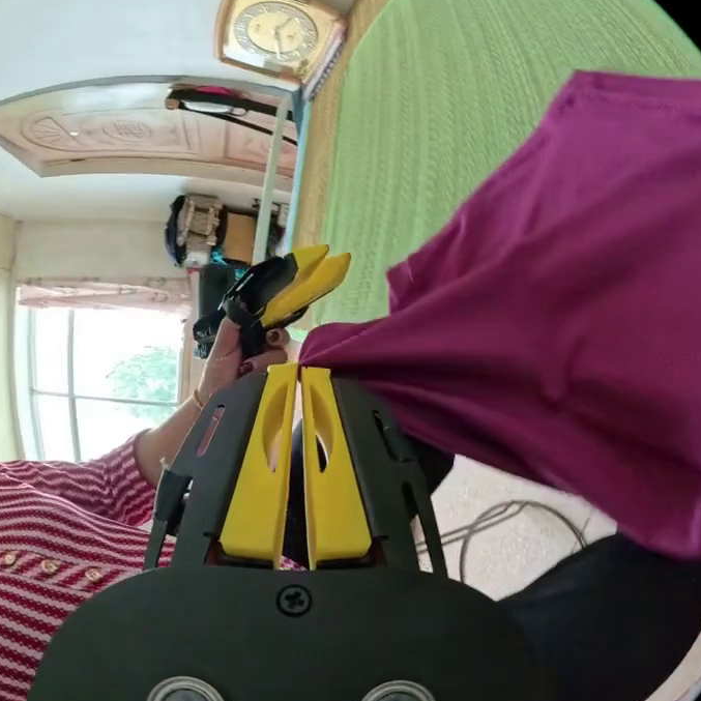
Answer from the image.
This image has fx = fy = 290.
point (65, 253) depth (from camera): 1790 mm
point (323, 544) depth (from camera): 57 mm
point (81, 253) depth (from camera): 1868 mm
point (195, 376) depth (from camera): 2526 mm
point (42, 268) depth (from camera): 1683 mm
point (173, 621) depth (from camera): 30 mm
